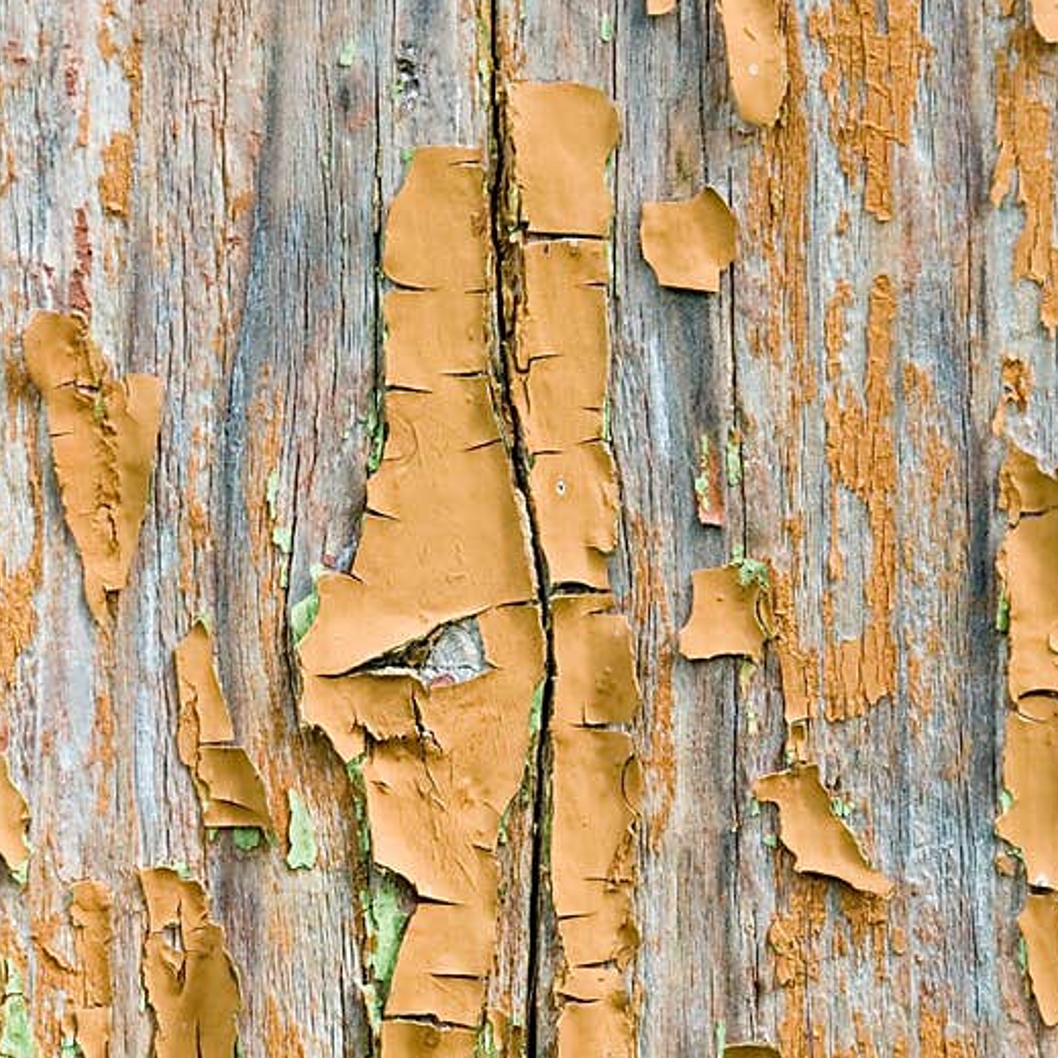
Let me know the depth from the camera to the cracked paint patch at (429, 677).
19.7 cm
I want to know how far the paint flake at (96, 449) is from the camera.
19.8 cm
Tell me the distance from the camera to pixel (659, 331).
19.9 cm
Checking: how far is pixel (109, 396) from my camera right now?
19.8 cm
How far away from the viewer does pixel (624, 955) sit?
19.7 cm
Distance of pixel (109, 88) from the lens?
19.9 cm
